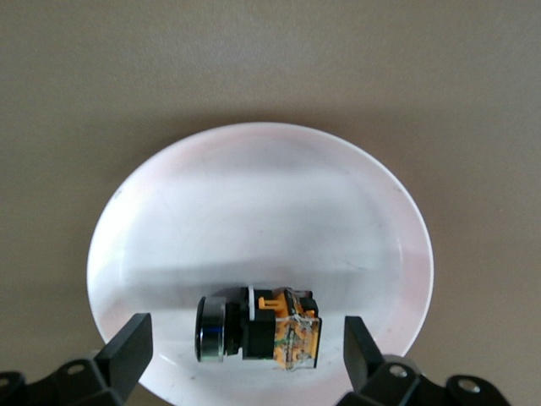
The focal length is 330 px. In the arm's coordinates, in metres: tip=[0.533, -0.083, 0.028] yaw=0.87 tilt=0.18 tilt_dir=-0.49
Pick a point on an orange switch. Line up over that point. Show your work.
Orange switch: pixel (258, 337)
Spot straight below the gripper: (251, 316)
Error right in the picture: about 0.003 m
Error up in the picture: about -0.010 m
Picture right, in the arm's axes = (cos(yaw), sin(yaw)) = (cos(0.87), sin(0.87)) = (0.645, 0.764)
Picture up, in the arm's axes = (-sin(yaw), cos(yaw)) = (-0.764, 0.645)
Move = error right * picture right + error up * picture up = 0.003 * (0.645, 0.764) + (-0.010) * (-0.764, 0.645) = (0.010, -0.004) m
Goal = tip + move = (0.533, -0.083) + (0.010, -0.004) = (0.543, -0.087) m
Distance to move = sqrt(0.010^2 + (-0.004)^2) = 0.011 m
Lined up before moving (within 0.02 m)? 0.011 < 0.02, so yes
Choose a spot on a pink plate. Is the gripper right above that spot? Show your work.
Pink plate: pixel (254, 194)
Spot straight below the gripper: (251, 316)
Error right in the picture: about 0.003 m
Error up in the picture: about 0.059 m
Picture right, in the arm's axes = (cos(yaw), sin(yaw)) = (cos(0.87), sin(0.87)) = (0.645, 0.764)
Picture up, in the arm's axes = (-sin(yaw), cos(yaw)) = (-0.764, 0.645)
Move = error right * picture right + error up * picture up = 0.003 * (0.645, 0.764) + 0.059 * (-0.764, 0.645) = (-0.043, 0.040) m
Goal = tip + move = (0.533, -0.083) + (-0.043, 0.040) = (0.490, -0.043) m
Distance to move = sqrt((-0.043)^2 + 0.040^2) = 0.059 m
Lined up (within 0.02 m)? 0.059 >= 0.02, so no
